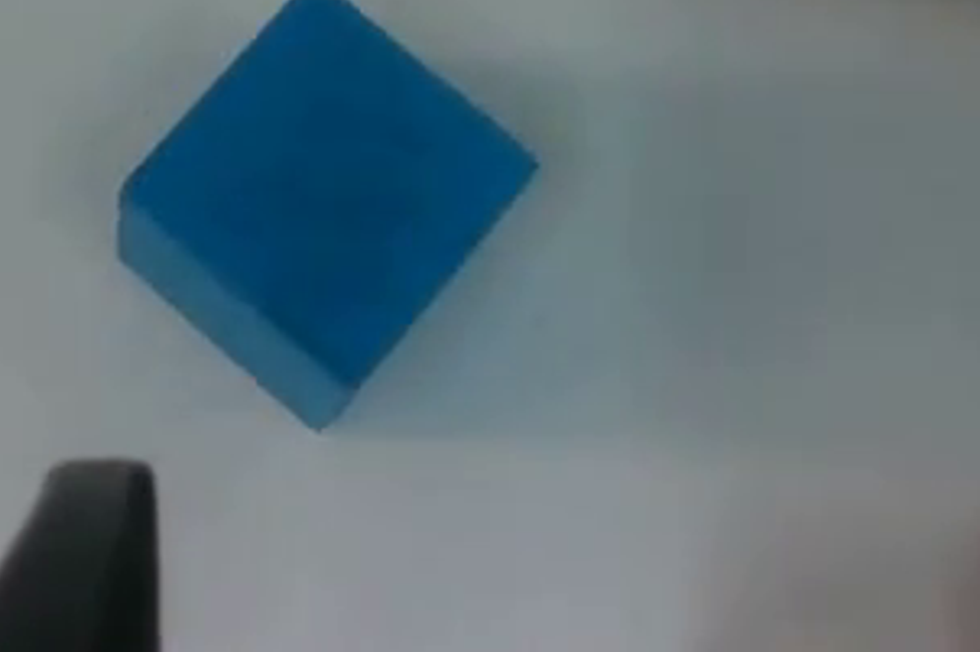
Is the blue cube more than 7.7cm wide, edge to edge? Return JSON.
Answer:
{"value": false}
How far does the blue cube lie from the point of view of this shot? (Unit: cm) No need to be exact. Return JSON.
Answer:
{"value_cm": 32}
